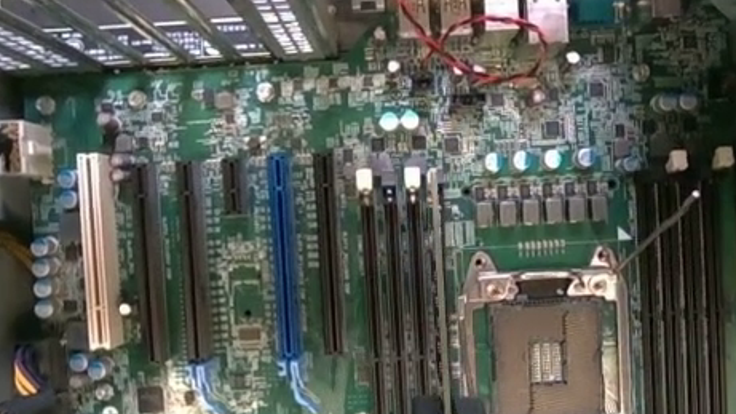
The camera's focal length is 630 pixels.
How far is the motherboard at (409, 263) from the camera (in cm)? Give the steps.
Real size ~ 32.1 cm
Endpoints: (37, 314), (735, 219)
Size in pixels = sqrt((735 - 37)**2 + (314 - 219)**2) = 704 px
Distance from the camera = focal length * real size / size in pixels = 630 * 32.1 / 704 = 28.7 cm
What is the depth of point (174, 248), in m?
0.289
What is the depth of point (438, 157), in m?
0.288
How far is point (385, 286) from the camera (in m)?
0.287
